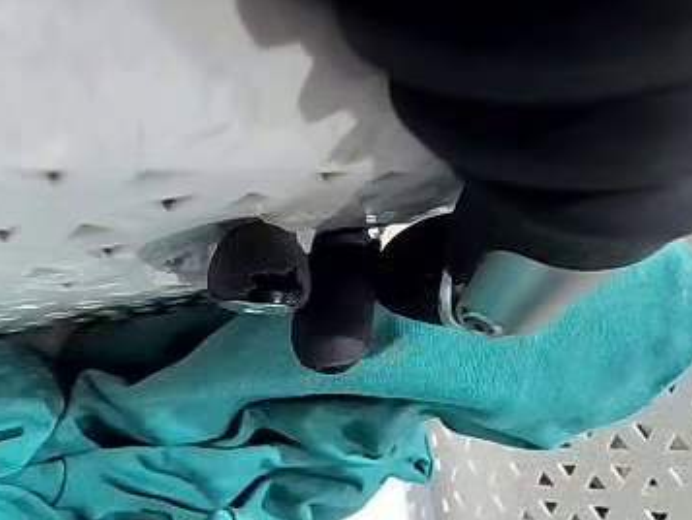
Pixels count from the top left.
Operator: Give me the range from the camera to point (371,361).
Robot: Roughly 12.4 cm
Operator: Check if point (30,208) is closer to camera than point (431,222). (yes/no)
Robot: Yes
Operator: Point (427,173) and point (660,486): which is further from the camera?
Robot: Point (660,486)
Operator: Estimate the camera's range to point (167,429).
Robot: Roughly 15.2 cm
Operator: Give me the range from the camera to point (148,237).
Robot: Roughly 8.5 cm
Operator: Give the 3D distance separating point (427,173) and point (148,237).
Robot: Roughly 4.2 cm
